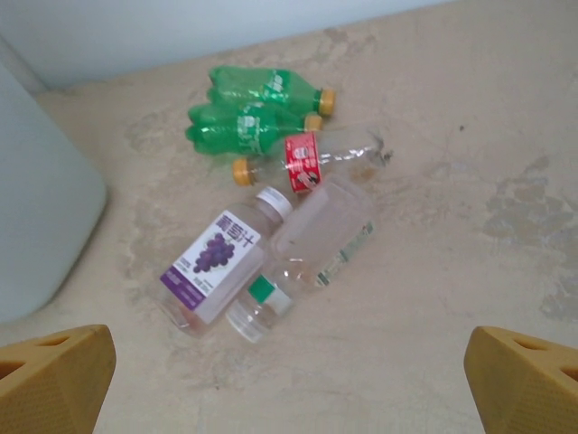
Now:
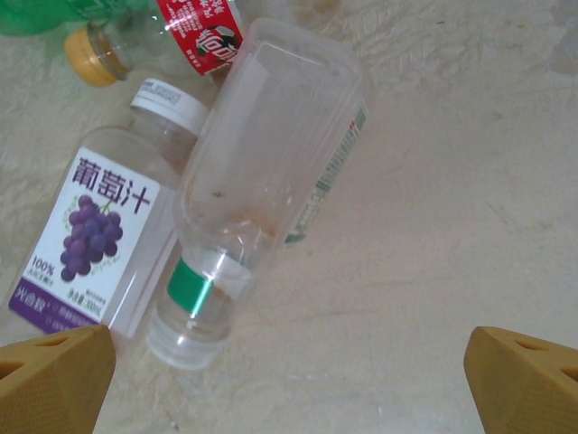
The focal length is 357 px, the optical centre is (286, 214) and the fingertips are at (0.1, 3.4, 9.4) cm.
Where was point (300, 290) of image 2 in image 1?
[317, 319]
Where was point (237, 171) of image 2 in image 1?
[304, 235]
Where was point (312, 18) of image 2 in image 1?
[357, 178]
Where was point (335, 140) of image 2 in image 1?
[354, 232]
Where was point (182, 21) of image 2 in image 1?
[294, 166]
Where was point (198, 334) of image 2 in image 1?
[258, 319]
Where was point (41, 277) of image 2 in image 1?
[182, 267]
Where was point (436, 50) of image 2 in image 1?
[422, 208]
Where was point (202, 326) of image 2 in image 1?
[262, 315]
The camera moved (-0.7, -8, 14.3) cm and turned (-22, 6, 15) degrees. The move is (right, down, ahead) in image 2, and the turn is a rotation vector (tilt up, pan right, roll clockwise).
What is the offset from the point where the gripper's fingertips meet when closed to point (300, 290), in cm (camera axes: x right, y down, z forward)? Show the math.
Match in image 1: (317, 319)
Lens distortion: small
Corrected for the turn = (317, 319) rotated by (22, -6, -15) degrees = (287, 174)
Disparity in y = 174 - 290 = -116 px
Pixels from centre = 174 - 214 = -40 px
Depth = (focal length · move down - pixels from centre · move ahead) / disparity = (357 · (-8) - (-40) · 14.3) / (-116) = (-2856 - (-572)) / (-116) = -2284 / (-116) = 19.7 cm
Right of the camera = (x - centre x) · depth / focal length = (300 - 286) · 19.7 / 357 = 0.8 cm
Down from the camera = (y - centre y) · depth / focal length = (290 - 214) · 19.7 / 357 = 4.2 cm
Offset = (right, down, depth) - fingertips = (0.8, 4.2, 19.7) - (0.1, 3.4, 9.4) = (0.7, 0.8, 10.3) cm
Is that point where the fingertips would close? no
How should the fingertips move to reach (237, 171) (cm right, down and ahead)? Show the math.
Match in image 1: (304, 235)
Lens distortion: small
Corrected for the turn = (304, 235) rotated by (22, -6, -15) degrees = (253, 94)
Disparity in y = 94 - 171 = -77 px
Pixels from centre = 94 - 214 = -120 px
Depth = (focal length · move down - pixels from centre · move ahead) / disparity = (357 · (-8) - (-120) · 14.3) / (-77) = (-2856 - (-1716)) / (-77) = -1140 / (-77) = 14.8 cm
Right of the camera = (x - centre x) · depth / focal length = (237 - 286) · 14.8 / 357 = -2.0 cm
Down from the camera = (y - centre y) · depth / focal length = (171 - 214) · 14.8 / 357 = -1.8 cm
Offset = (right, down, depth) - fingertips = (-2.0, -1.8, 14.8) - (0.1, 3.4, 9.4) = (-2.1, -5.2, 5.4) cm
Is that point where the fingertips would close? no
